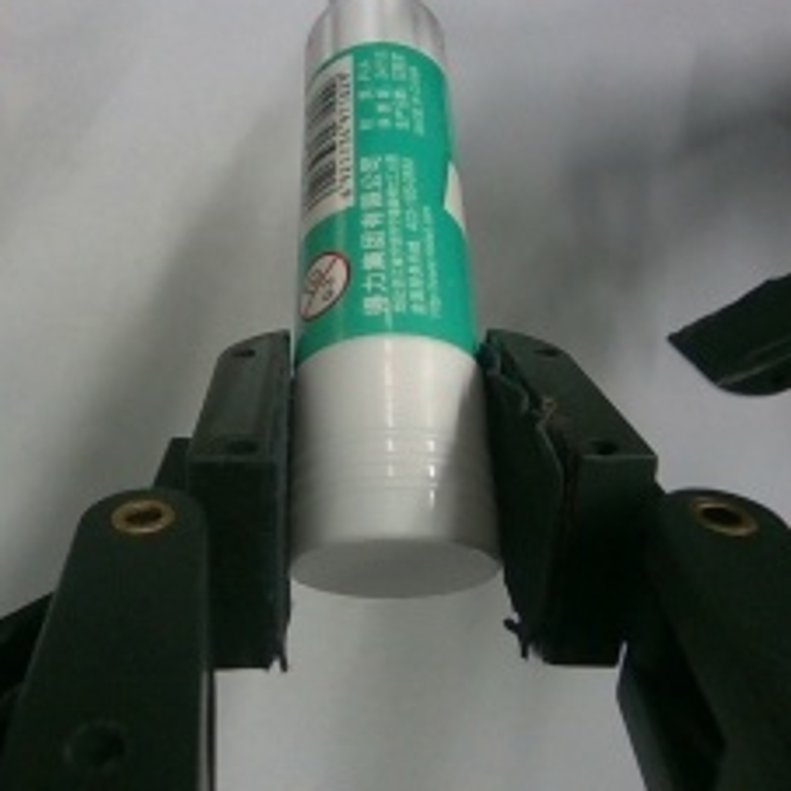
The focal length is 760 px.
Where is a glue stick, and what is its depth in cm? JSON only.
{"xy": [390, 463], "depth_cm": 7.5}
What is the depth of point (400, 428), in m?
0.08
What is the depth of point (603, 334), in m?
0.24
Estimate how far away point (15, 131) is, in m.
0.23
